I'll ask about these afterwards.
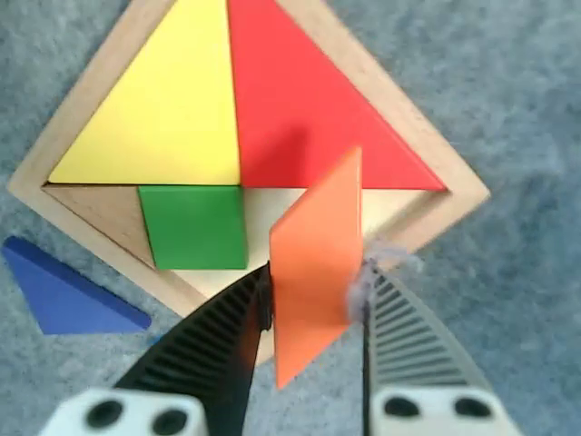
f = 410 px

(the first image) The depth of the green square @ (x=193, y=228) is 0.150 m.
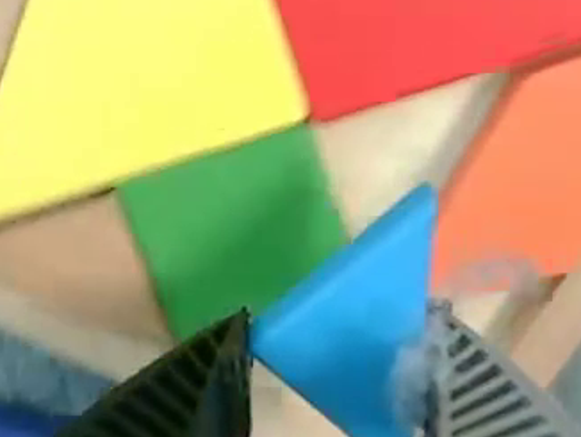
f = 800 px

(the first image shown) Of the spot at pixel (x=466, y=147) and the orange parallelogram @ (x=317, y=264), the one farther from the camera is the spot at pixel (x=466, y=147).
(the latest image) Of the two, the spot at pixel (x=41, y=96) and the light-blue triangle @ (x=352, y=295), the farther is the spot at pixel (x=41, y=96).
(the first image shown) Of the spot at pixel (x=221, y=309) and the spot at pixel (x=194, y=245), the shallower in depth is the spot at pixel (x=221, y=309).
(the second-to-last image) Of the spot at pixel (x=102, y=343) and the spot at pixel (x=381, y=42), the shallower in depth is the spot at pixel (x=381, y=42).
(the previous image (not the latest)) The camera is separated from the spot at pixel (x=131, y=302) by 0.181 m.
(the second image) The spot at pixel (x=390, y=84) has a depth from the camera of 0.130 m.
